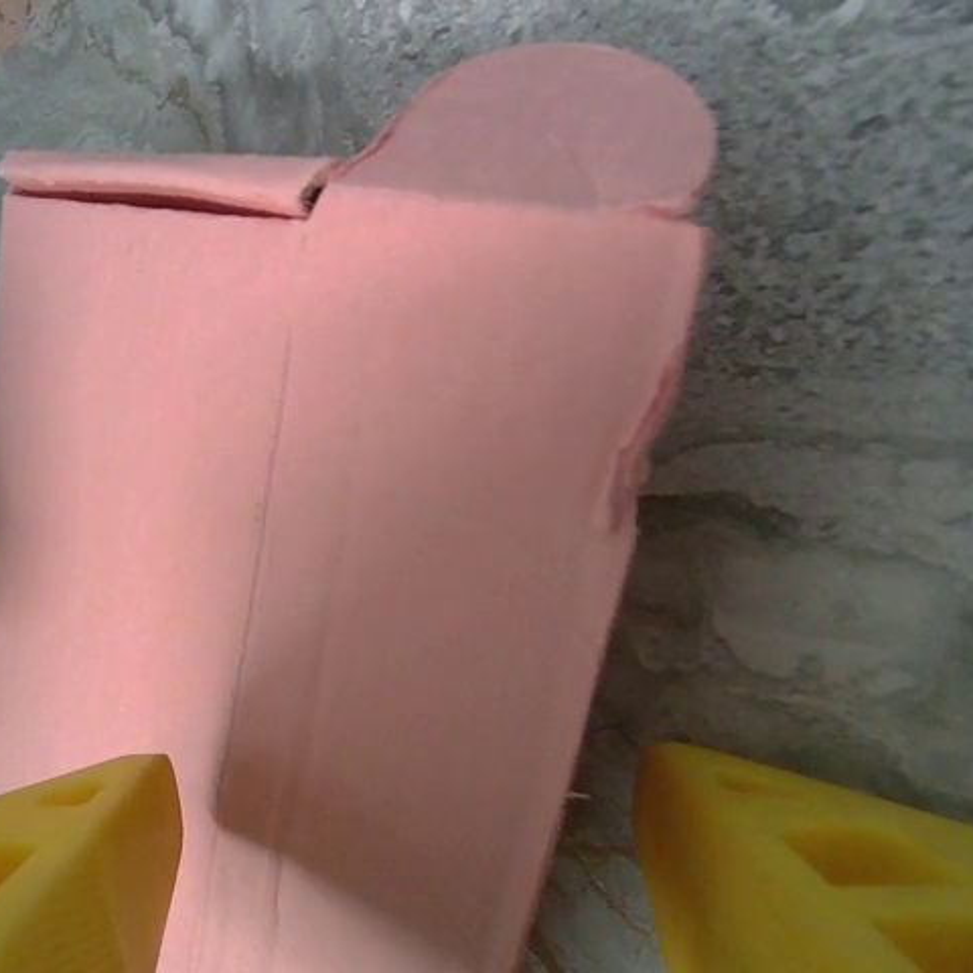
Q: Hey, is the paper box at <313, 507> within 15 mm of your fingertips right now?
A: No
